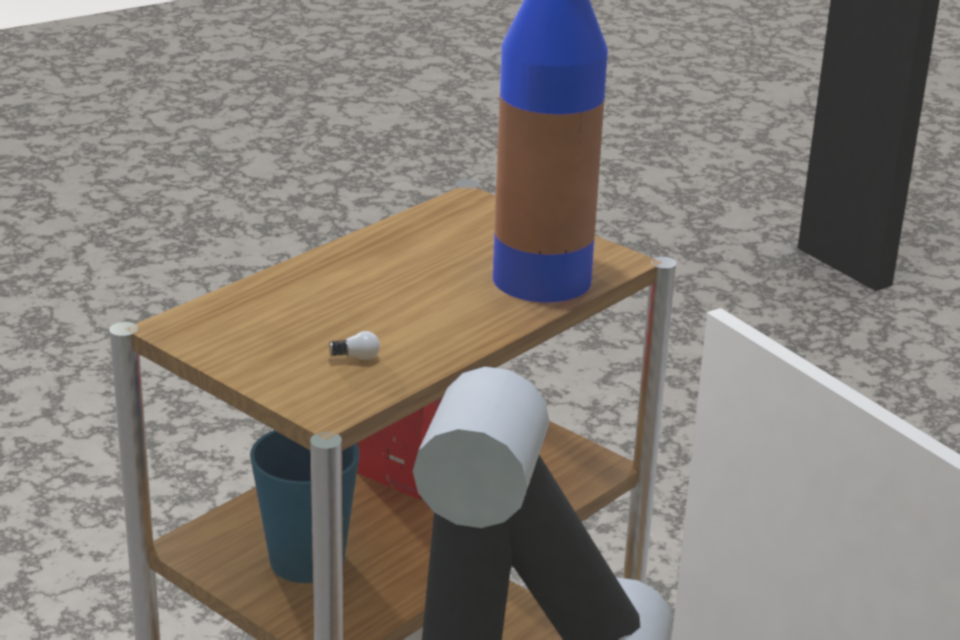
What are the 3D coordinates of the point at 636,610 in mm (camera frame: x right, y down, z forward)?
(95, 176, 1034)

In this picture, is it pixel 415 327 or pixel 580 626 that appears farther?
pixel 415 327

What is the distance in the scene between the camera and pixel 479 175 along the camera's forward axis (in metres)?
4.74

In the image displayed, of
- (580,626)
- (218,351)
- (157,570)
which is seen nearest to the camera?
(580,626)

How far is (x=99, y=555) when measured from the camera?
3152mm

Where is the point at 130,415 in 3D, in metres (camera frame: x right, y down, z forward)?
(-0.254, 0.069, 1.241)

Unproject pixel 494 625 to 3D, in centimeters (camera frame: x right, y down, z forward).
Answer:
(0.8, 17.5, 97.6)

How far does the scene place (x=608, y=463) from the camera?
143.4 cm

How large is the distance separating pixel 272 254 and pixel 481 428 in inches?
134.55

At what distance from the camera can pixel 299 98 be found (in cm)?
520.4

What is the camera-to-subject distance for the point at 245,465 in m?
3.43

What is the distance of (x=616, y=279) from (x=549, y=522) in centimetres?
39.4

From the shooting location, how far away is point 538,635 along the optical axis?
153.2 centimetres

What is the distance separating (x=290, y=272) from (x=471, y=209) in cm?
18.5

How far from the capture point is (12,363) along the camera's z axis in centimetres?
375.4

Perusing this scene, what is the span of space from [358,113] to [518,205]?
12.876 ft

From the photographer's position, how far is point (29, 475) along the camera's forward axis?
3.37m

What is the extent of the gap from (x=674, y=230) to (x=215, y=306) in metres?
3.29

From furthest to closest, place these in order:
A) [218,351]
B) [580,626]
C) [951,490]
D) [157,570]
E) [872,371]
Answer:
[872,371] → [951,490] → [157,570] → [218,351] → [580,626]

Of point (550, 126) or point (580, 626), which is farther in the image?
point (550, 126)

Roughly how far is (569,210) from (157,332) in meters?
0.31

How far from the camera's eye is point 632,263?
133.6cm
